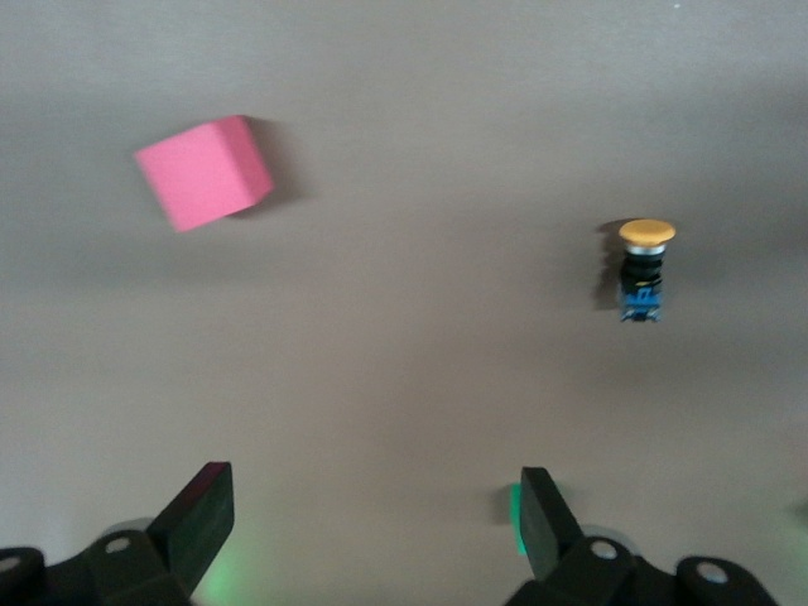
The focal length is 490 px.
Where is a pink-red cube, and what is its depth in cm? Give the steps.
Pixel: (202, 169)
Endpoints: (157, 195), (258, 150)
Size in the image = √((258 − 157)² + (195 − 150)²) = 111 px
Real size ≈ 7.9 cm
Depth = focal length × real size ÷ size in the image = 490 × 7.9 ÷ 111 = 34.9 cm
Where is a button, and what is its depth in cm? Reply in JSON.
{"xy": [645, 269], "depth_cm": 38.8}
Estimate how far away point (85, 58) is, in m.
0.352
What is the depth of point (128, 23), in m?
0.343
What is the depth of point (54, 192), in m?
0.394
